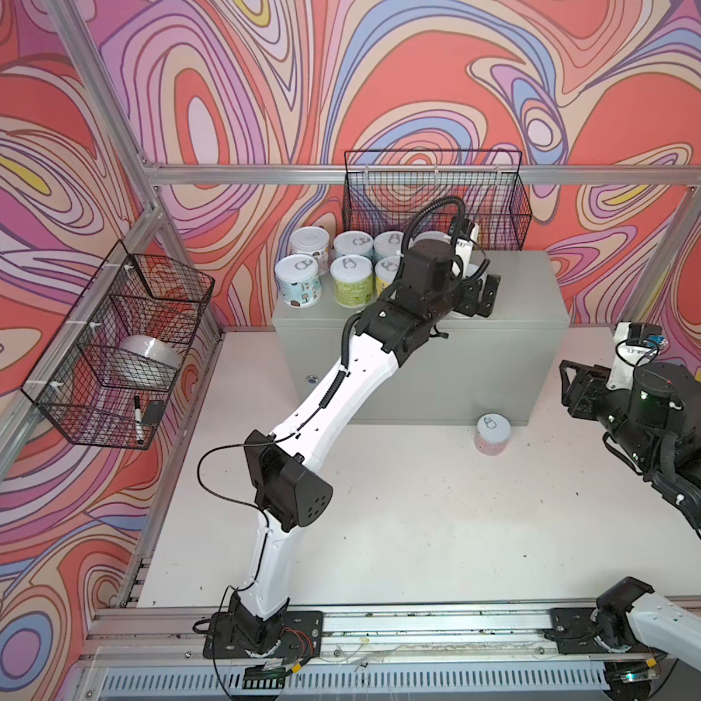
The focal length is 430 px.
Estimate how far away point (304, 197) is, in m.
0.979
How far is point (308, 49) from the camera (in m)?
0.774
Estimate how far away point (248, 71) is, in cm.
79.6
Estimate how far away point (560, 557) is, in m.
0.845
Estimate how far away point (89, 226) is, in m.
0.771
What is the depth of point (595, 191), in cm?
98.4
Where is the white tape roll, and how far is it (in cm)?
(142, 359), 70.8 cm
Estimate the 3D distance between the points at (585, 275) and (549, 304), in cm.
45.2
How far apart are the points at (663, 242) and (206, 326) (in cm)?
122.9
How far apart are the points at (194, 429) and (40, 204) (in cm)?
53.7
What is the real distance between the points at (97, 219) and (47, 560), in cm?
59.0
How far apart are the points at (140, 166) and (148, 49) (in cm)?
20.8
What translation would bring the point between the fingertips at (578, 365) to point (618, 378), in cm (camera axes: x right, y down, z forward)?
1.5, 1.9, -9.4
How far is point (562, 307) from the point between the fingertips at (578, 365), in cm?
15.9
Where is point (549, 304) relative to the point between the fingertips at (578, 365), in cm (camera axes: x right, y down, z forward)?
-0.4, -11.4, 12.0
